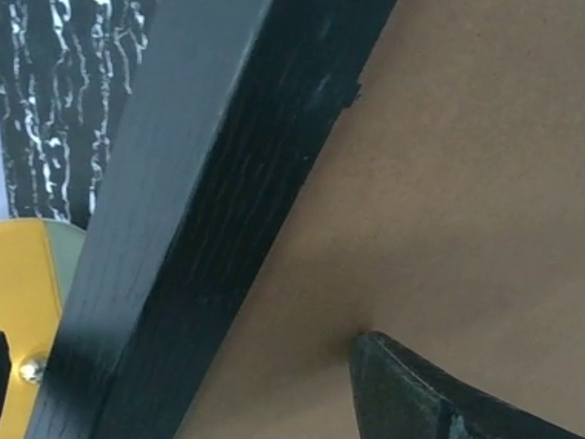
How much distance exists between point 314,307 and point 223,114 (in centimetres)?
5.3

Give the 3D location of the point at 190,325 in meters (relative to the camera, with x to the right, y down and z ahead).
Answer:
(-0.017, 0.018, 0.109)

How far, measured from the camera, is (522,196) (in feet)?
0.479

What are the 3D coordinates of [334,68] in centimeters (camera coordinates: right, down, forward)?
(0.5, -2.0, 9.3)

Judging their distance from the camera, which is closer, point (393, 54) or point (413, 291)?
point (393, 54)

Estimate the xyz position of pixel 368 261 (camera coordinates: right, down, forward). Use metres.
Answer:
(0.014, 0.008, 0.129)

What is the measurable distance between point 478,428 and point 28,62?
2.106ft

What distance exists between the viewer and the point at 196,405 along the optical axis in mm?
125

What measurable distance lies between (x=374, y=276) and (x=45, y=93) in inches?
22.61

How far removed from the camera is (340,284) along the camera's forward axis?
0.422ft

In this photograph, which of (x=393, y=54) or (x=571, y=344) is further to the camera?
(x=571, y=344)

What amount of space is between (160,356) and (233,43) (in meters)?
0.053

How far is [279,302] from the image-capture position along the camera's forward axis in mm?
121

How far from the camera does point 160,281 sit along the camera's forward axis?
0.099 meters

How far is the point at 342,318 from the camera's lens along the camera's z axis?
13.6cm

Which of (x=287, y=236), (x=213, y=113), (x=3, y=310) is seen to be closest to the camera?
(x=213, y=113)

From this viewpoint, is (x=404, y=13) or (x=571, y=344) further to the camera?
(x=571, y=344)

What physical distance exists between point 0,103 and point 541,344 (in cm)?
62.7

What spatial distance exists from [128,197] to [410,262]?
0.061 metres

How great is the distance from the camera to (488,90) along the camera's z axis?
11.8cm

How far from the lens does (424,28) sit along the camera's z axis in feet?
0.332

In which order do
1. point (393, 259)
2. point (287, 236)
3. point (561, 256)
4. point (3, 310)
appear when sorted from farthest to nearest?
1. point (3, 310)
2. point (561, 256)
3. point (393, 259)
4. point (287, 236)

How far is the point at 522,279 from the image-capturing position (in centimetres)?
16.9
